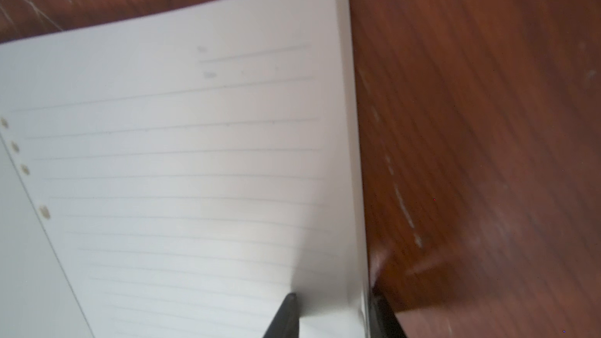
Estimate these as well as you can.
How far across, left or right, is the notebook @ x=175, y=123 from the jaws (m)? 0.056 m left.
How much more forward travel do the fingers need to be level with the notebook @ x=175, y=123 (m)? 0.021 m.
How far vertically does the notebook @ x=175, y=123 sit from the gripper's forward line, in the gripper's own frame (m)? 0.060 m up.
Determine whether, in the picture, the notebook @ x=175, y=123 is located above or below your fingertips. Above.
